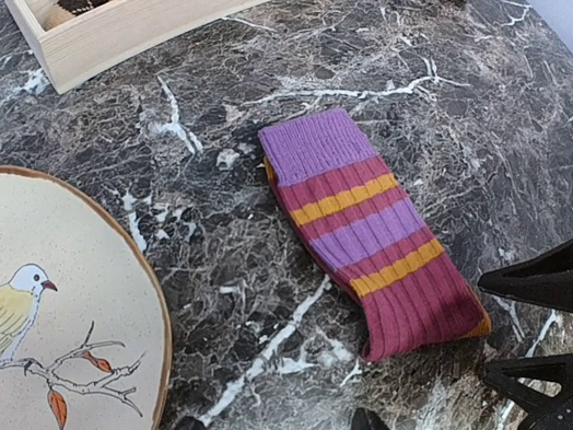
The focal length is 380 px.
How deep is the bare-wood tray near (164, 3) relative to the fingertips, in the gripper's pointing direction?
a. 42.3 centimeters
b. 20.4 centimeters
b
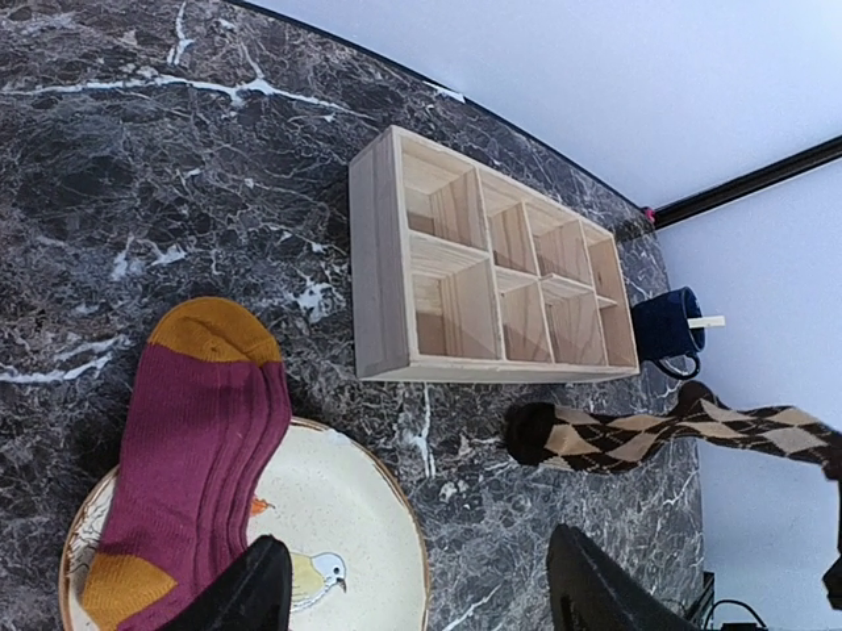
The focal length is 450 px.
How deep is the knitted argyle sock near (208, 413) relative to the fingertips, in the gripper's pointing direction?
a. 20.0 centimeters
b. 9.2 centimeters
b
